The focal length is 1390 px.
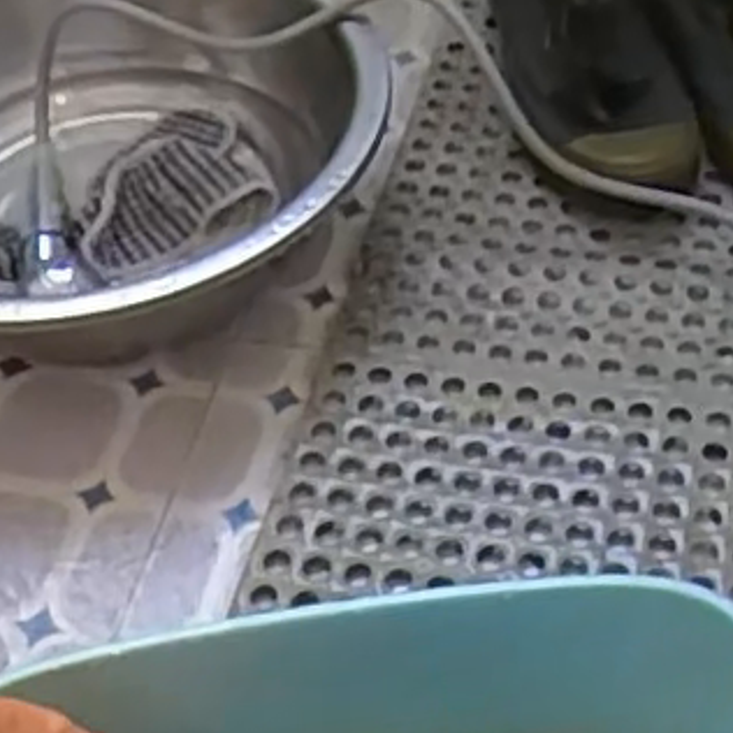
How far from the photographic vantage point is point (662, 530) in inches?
25.76

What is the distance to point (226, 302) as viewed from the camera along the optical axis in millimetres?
780

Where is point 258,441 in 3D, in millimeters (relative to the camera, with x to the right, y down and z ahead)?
(-54, 38, 713)

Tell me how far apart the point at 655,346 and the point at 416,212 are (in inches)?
6.78

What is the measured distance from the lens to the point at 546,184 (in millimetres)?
822

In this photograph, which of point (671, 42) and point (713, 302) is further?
point (671, 42)

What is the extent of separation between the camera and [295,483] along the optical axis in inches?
27.33

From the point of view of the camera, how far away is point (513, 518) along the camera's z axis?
0.668m

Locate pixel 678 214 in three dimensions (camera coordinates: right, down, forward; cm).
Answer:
(18.2, -8.9, 79.9)

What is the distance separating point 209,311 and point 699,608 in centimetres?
37.8

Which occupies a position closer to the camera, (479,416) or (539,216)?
(479,416)

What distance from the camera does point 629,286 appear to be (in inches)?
30.18

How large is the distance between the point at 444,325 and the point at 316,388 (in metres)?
0.081

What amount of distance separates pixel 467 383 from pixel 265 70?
0.249 m

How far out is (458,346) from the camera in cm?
74.9

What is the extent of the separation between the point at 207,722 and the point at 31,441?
0.266 meters

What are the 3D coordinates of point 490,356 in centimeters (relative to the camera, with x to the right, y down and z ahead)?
(6.7, -0.6, 74.4)

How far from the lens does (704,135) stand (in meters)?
0.820

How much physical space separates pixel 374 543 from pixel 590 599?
194mm

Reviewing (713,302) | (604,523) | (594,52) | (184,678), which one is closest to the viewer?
(184,678)

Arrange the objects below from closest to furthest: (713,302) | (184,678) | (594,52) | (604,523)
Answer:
1. (184,678)
2. (604,523)
3. (713,302)
4. (594,52)

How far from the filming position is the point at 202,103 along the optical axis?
88.0 centimetres
